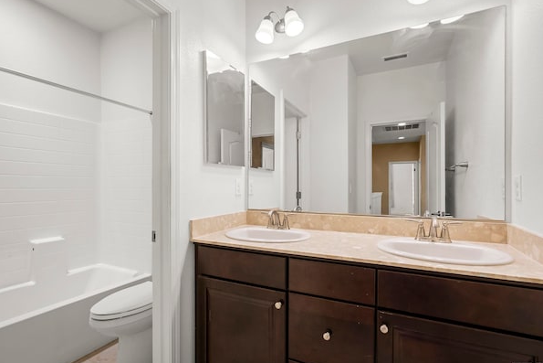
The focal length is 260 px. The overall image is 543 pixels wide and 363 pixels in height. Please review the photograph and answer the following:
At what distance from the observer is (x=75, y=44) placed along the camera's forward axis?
96.0 inches

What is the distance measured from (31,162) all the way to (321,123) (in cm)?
242

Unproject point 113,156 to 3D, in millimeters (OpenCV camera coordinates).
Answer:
(-1537, -240, 2563)

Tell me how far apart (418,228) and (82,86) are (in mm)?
3012

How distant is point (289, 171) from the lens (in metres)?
1.90

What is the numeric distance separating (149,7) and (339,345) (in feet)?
5.90

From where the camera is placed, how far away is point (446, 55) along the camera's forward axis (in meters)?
1.45

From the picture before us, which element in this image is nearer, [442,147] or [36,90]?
[442,147]

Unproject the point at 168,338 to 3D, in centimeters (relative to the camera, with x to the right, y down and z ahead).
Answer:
(-54, 83, 137)

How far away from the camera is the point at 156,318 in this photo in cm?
139

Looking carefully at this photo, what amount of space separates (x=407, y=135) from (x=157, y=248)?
5.11 feet

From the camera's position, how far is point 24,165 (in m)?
2.18

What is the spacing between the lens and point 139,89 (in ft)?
7.96

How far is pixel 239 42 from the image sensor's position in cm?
192

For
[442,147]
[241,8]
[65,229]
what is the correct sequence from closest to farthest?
[442,147], [241,8], [65,229]

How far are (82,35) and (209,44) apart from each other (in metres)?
1.70

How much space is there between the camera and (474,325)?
0.89 meters

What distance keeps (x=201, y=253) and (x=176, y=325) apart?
0.39m

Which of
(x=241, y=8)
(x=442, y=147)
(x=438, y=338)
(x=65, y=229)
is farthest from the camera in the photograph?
(x=65, y=229)

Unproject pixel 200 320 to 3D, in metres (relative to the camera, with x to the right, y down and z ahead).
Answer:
(-0.40, 0.78, 1.46)

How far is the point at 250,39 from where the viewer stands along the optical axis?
197 cm

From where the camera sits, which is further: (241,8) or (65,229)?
(65,229)

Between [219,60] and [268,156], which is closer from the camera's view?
[219,60]
